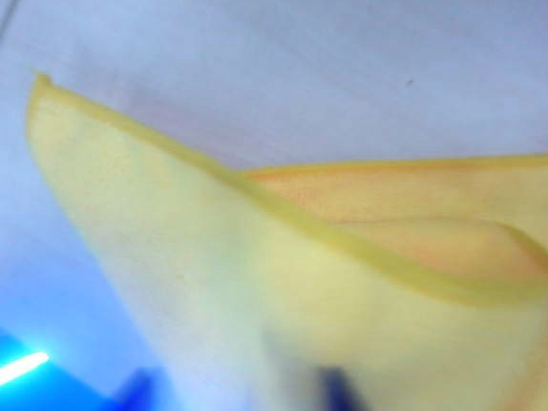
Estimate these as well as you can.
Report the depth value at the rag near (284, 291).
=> The rag near (284, 291) is at a depth of 18.0 cm.
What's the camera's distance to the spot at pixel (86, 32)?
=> As far as I can tell, the spot at pixel (86, 32) is 18.5 cm from the camera.
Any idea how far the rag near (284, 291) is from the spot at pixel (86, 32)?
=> distance from the rag near (284, 291) to the spot at pixel (86, 32) is roughly 13.7 cm
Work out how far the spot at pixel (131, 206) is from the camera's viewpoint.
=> As far as I can tell, the spot at pixel (131, 206) is 18.6 cm from the camera.
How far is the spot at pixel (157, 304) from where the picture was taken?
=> The spot at pixel (157, 304) has a depth from the camera of 19.1 cm.
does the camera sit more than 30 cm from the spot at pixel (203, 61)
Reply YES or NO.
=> NO
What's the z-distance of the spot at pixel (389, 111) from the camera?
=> The distance from the camera to the spot at pixel (389, 111) is 16.8 cm.
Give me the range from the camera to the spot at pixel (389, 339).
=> Looking through the camera, the spot at pixel (389, 339) is about 17.0 cm away.
